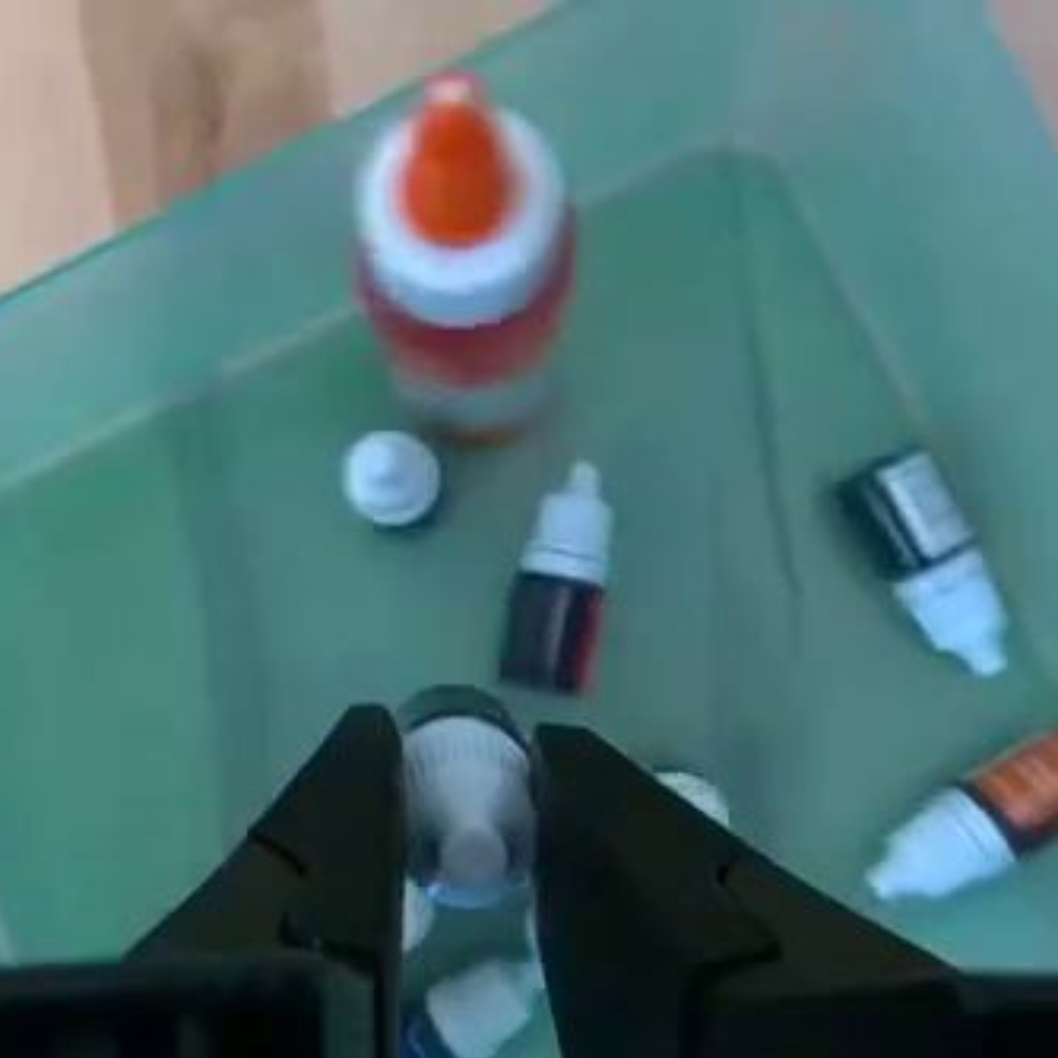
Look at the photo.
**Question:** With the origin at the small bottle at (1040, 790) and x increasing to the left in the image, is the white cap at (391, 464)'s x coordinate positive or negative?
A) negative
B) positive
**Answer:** B) positive

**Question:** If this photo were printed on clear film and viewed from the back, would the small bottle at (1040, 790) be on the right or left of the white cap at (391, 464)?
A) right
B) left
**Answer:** B) left

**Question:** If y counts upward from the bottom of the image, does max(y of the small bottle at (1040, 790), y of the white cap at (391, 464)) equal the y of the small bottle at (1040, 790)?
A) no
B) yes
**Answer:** A) no

